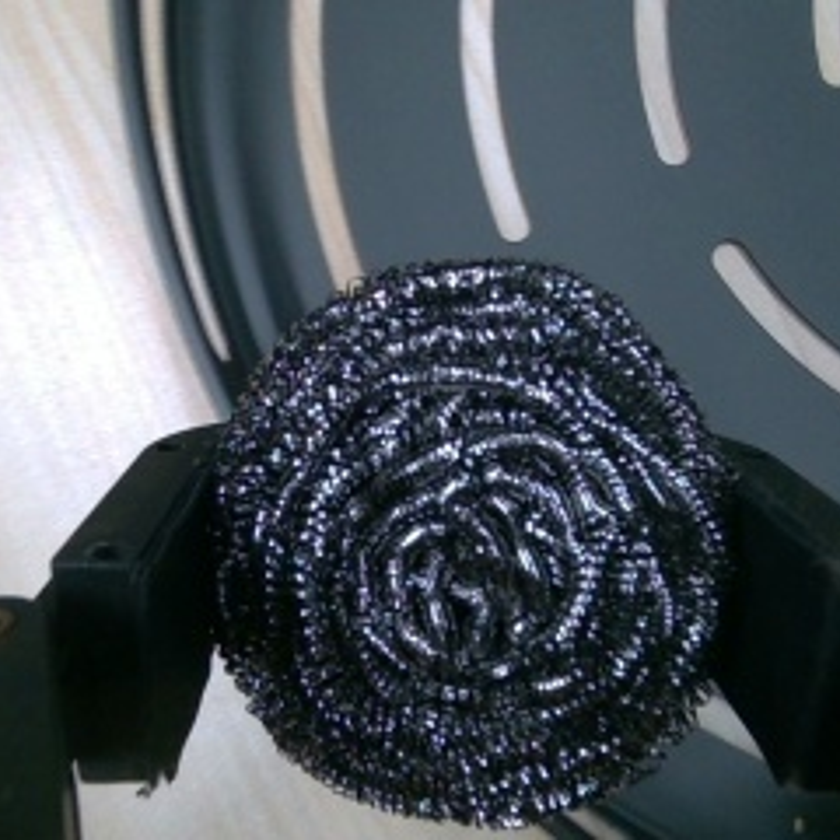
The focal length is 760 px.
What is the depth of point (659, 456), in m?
0.072
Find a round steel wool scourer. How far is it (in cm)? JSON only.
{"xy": [474, 474], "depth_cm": 7.0}
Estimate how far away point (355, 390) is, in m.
0.074
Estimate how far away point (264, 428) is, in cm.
7.7
